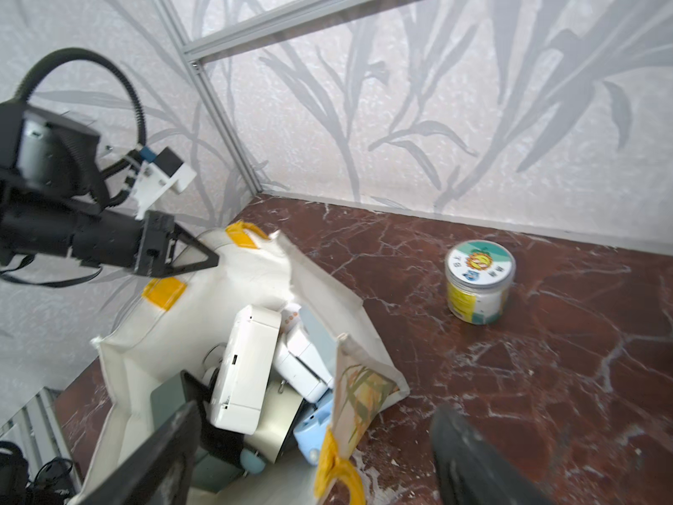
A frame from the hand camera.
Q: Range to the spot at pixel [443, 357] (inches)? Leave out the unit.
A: 16.6
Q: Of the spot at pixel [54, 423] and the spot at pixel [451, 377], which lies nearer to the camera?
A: spot at pixel [451, 377]
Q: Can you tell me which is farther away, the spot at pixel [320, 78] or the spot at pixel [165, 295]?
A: spot at pixel [320, 78]
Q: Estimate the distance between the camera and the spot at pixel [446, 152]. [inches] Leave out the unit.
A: 21.8
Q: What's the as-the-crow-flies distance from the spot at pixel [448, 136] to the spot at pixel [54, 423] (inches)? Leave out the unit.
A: 36.4
